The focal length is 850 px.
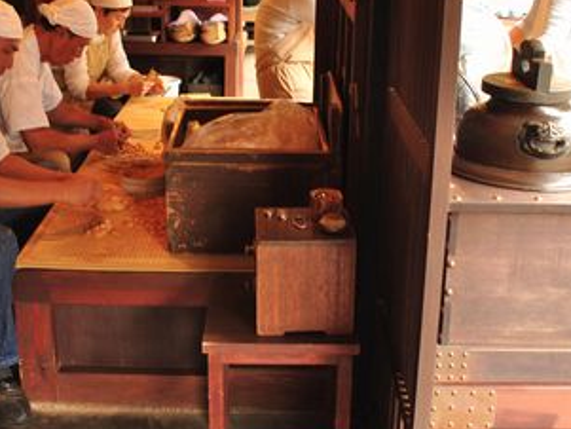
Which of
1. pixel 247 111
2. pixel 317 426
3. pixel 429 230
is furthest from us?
pixel 247 111

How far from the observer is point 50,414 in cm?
387

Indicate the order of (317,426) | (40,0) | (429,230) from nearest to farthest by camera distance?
1. (429,230)
2. (317,426)
3. (40,0)

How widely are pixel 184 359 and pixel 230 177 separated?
34.8 inches

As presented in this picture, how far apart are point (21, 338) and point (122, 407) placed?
55 centimetres

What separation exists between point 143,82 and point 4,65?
2641mm

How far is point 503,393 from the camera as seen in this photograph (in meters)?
2.80

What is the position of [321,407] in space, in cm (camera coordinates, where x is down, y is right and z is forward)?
(82, 15, 371)

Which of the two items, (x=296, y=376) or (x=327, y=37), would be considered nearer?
(x=296, y=376)

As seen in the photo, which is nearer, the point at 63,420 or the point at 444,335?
the point at 444,335

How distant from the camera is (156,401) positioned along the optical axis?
391 centimetres

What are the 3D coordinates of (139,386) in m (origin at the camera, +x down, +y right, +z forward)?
(0.77, -0.65, 3.88)

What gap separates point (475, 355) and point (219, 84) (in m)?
7.04

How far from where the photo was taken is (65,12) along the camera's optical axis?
4.73 meters

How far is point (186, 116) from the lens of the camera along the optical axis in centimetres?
453

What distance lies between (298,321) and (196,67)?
674cm

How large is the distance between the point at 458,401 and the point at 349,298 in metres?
0.56

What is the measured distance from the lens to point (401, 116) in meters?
3.02

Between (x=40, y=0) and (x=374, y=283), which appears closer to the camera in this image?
(x=374, y=283)

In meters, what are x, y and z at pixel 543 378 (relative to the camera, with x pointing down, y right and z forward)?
(0.53, 0.83, 2.81)

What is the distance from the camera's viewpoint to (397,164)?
10.3ft

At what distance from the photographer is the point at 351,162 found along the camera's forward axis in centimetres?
393

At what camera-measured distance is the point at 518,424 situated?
2841mm
